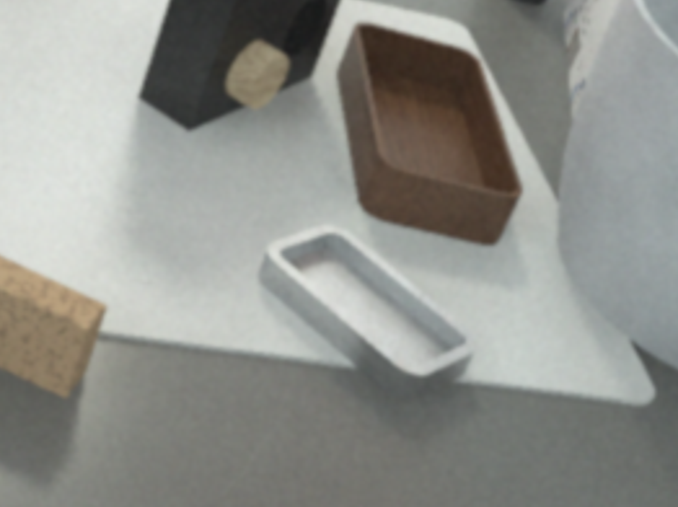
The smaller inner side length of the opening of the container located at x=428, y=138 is 0.06 metres.
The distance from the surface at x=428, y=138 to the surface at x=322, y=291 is 0.16 metres.
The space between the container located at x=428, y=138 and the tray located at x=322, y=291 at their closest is 0.04 metres.
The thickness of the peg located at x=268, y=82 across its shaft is 0.03 metres.
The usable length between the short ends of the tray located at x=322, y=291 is 0.07 metres.
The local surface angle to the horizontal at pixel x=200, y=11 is 90 degrees.
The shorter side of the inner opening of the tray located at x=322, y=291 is 0.04 metres.
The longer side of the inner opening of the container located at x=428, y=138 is 0.13 metres.
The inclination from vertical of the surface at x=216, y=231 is 90 degrees.
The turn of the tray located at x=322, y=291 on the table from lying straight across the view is 43 degrees.
